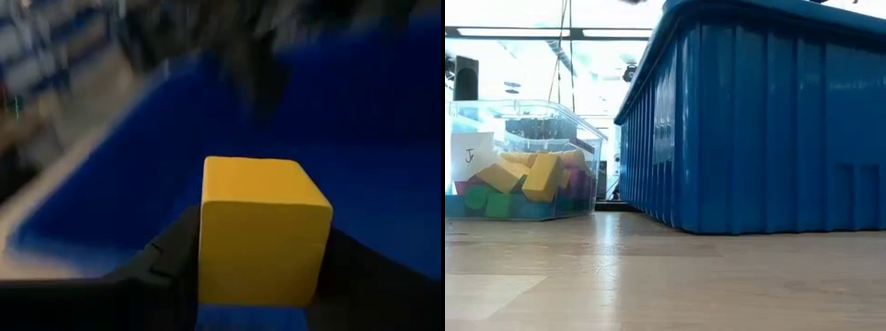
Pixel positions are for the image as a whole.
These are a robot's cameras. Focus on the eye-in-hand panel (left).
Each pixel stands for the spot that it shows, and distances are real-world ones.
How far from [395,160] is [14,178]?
187.4 centimetres

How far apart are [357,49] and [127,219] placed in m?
0.447

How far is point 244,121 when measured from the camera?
23.51 inches

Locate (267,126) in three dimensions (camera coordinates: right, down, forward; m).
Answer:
(0.090, -0.076, 0.581)

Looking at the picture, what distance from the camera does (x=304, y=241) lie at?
0.233ft

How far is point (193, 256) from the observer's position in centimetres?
7.5

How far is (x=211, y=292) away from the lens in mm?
76

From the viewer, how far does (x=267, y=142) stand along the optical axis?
0.607 metres

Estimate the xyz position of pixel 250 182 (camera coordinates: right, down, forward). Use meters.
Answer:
(0.008, 0.005, 0.079)

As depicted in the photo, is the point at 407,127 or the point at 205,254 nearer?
the point at 205,254

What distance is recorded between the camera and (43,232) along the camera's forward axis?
0.386 meters

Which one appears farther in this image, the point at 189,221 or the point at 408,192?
the point at 408,192

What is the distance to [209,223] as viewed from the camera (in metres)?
0.070

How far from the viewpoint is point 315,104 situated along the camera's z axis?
1.670 feet

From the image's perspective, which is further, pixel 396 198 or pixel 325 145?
pixel 325 145

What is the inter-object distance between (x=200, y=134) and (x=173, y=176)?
0.121 meters

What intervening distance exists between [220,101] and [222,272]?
0.537 m
